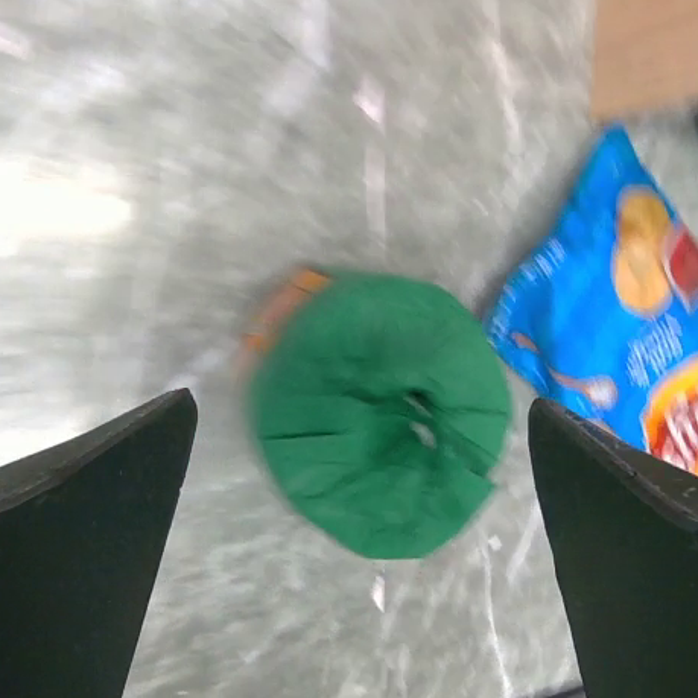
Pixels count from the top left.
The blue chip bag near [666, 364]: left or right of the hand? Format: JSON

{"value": "right"}

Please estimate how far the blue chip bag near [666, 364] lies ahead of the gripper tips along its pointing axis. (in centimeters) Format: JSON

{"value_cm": 16.0}

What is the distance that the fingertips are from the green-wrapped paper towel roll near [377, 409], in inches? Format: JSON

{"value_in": 3.2}

